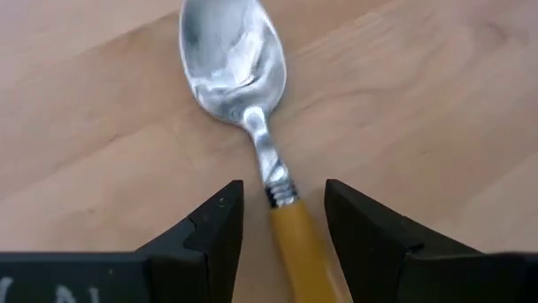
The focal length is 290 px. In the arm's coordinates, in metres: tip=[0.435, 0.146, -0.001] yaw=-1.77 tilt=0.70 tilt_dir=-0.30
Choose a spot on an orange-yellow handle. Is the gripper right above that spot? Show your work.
Orange-yellow handle: pixel (298, 242)
Where the gripper would land: (283, 196)
Error right in the image ≈ 0.004 m
Error up in the image ≈ -0.016 m
Image right, in the arm's axes = (cos(yaw), sin(yaw)) = (cos(-1.77), sin(-1.77)) = (-0.198, -0.980)
Image up, in the arm's axes = (-sin(yaw), cos(yaw)) = (0.980, -0.198)
Move = error right * image right + error up * image up = 0.004 * (-0.198, -0.980) + (-0.016) * (0.980, -0.198) = (-0.016, -0.001) m
New position = tip + move = (0.435, 0.146) + (-0.016, -0.001) = (0.419, 0.145) m
Distance to move = sqrt((-0.016)^2 + (-0.001)^2) = 0.016 m
Lined up (within 0.02 m)? 0.016 < 0.02, so yes
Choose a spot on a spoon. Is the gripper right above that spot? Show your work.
Spoon: pixel (242, 68)
Where the gripper would land: (283, 196)
Error right in the image ≈ -0.016 m
Error up in the image ≈ 0.051 m
Image right, in the arm's axes = (cos(yaw), sin(yaw)) = (cos(-1.77), sin(-1.77)) = (-0.198, -0.980)
Image up, in the arm's axes = (-sin(yaw), cos(yaw)) = (0.980, -0.198)
Move = error right * image right + error up * image up = -0.016 * (-0.198, -0.980) + 0.051 * (0.980, -0.198) = (0.053, 0.006) m
New position = tip + move = (0.435, 0.146) + (0.053, 0.006) = (0.488, 0.152) m
Distance to move = sqrt(0.053^2 + 0.006^2) = 0.053 m
Lined up (within 0.02 m)? 0.053 >= 0.02, so no
